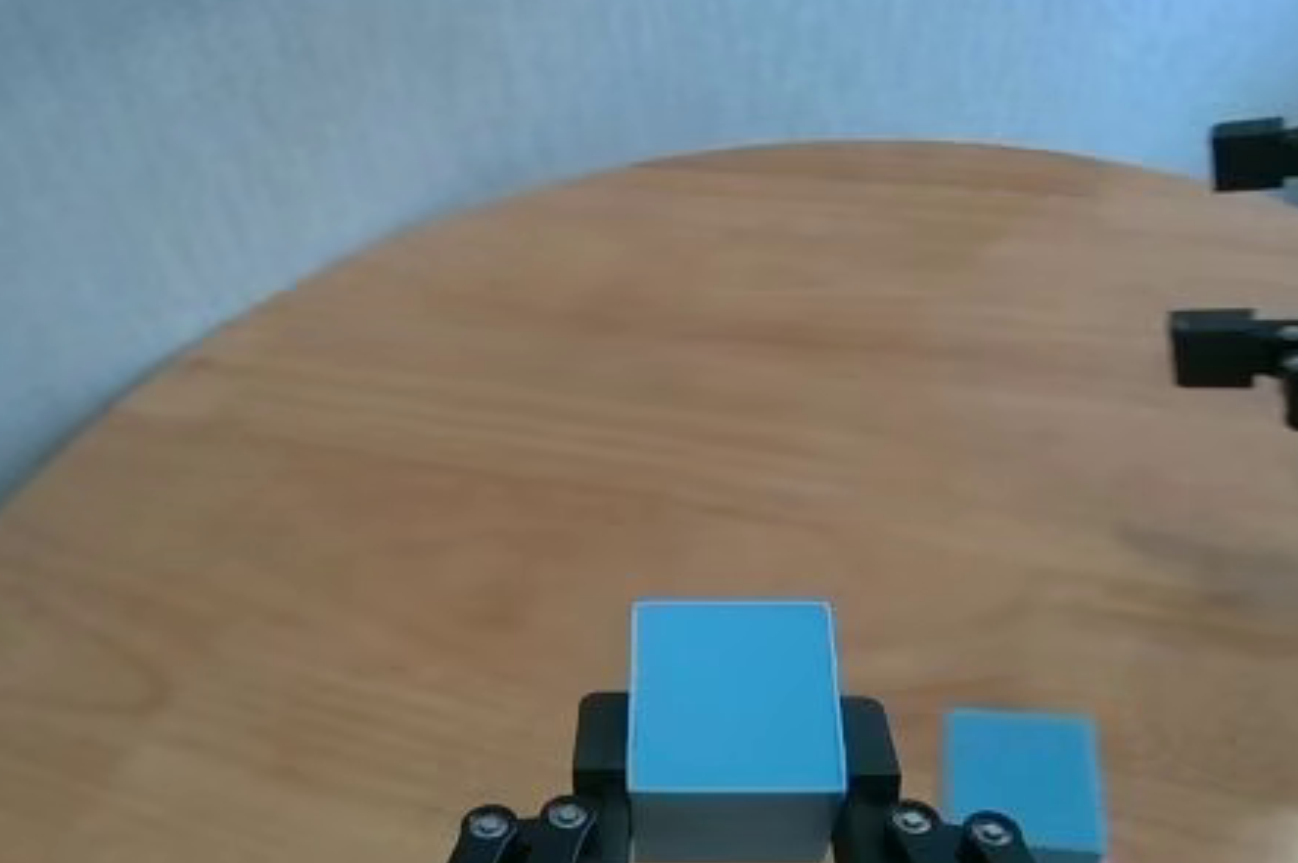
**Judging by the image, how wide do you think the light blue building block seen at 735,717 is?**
I'd say 30 millimeters.

